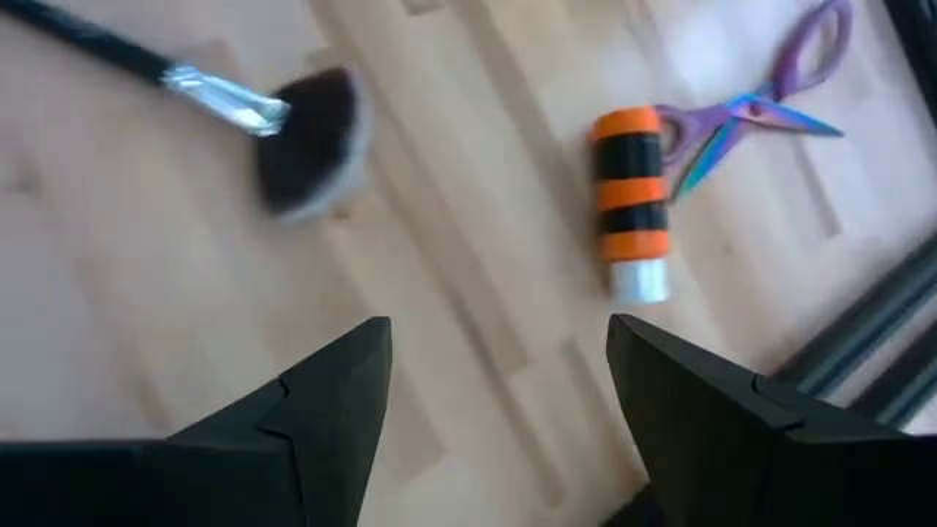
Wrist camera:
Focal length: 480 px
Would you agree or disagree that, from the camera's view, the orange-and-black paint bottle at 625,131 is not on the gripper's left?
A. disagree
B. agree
B

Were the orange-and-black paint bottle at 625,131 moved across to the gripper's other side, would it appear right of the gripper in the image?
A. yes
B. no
B

